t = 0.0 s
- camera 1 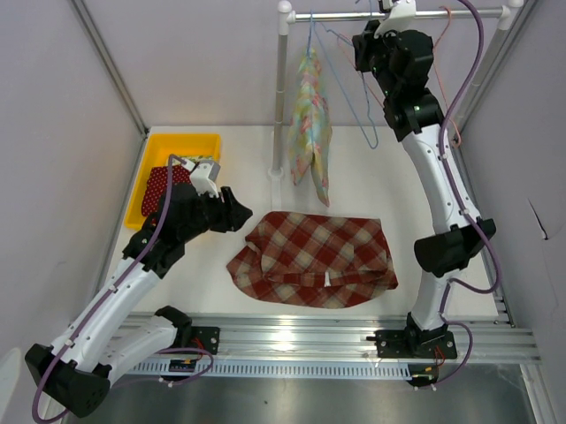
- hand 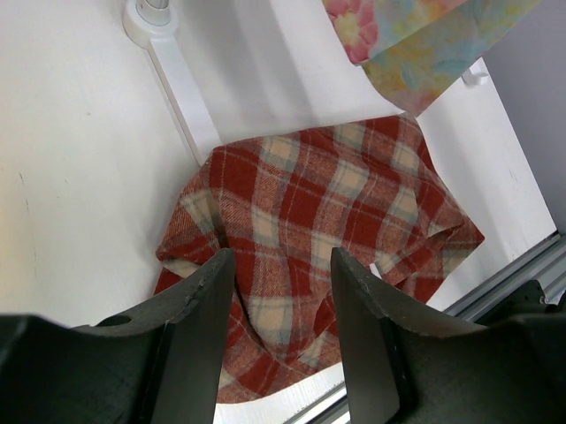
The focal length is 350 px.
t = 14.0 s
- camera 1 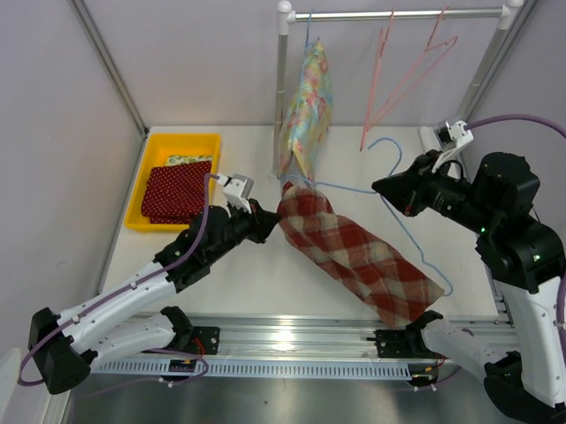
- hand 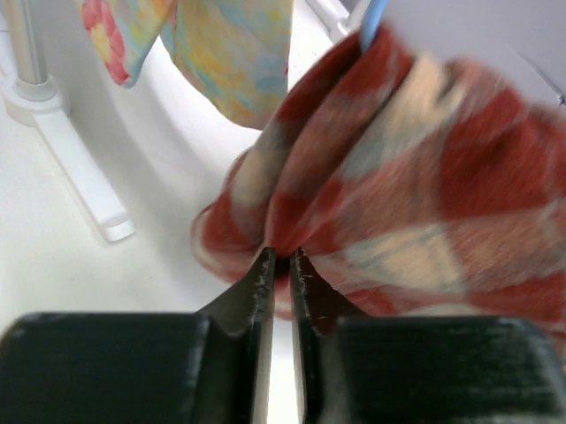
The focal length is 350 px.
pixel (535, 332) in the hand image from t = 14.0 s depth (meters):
0.034
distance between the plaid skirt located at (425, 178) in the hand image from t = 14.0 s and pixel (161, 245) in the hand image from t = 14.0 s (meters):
0.300
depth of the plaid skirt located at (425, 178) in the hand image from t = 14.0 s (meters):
0.136
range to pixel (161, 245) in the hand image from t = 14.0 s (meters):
0.366
